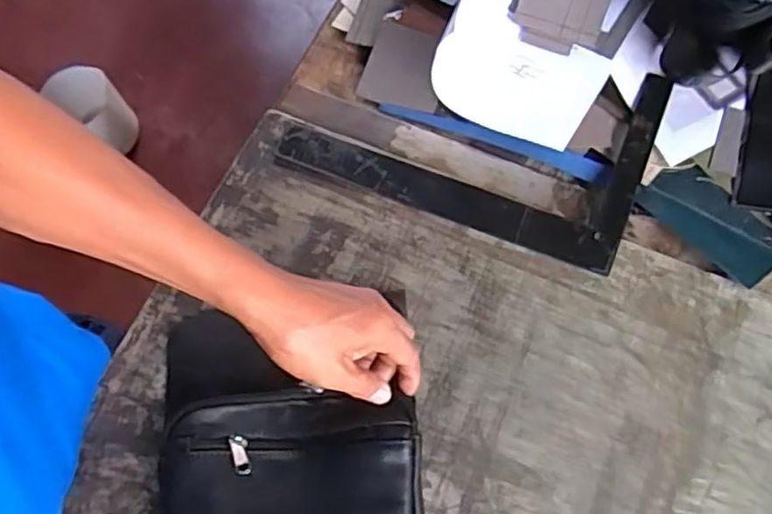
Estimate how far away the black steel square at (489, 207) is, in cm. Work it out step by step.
Opposite edges: (286, 129), (618, 245)
Real span ≈ 31.5 cm
Span in the image = sqrt((618 - 286)^2 + (245 - 129)^2) = 352 px
Focal length ≈ 670 px
Distance = focal length * real span / span in the image = 670 * 31.5 / 352 = 60.0 cm
